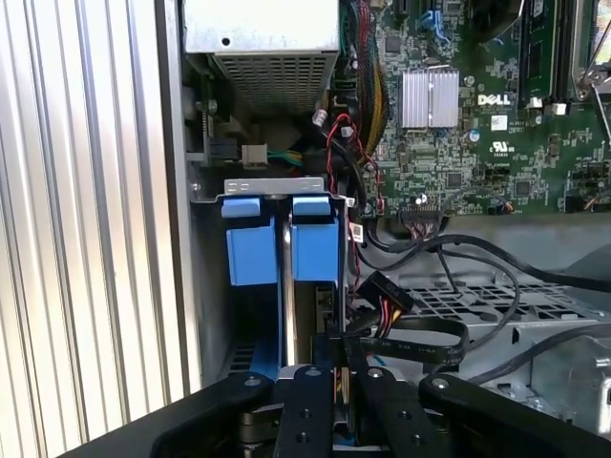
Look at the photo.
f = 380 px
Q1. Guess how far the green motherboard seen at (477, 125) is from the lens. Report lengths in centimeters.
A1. The depth of the green motherboard seen at (477, 125) is 30.3 cm.

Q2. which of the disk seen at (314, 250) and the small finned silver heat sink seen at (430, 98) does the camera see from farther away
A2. In this photo, of the disk seen at (314, 250) and the small finned silver heat sink seen at (430, 98), the more distant one is the small finned silver heat sink.

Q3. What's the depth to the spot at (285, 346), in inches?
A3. Along the camera's viewing axis, the spot at (285, 346) is 7.4 in out.

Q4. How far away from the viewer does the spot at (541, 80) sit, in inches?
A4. In camera coordinates, the spot at (541, 80) has a depth of 11.0 in.

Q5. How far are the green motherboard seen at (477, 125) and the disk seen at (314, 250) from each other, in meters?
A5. Taking depth into account, the green motherboard seen at (477, 125) and the disk seen at (314, 250) are 0.210 m apart.

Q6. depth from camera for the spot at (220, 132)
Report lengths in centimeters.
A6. Measured from the camera, the spot at (220, 132) is 19.1 cm away.

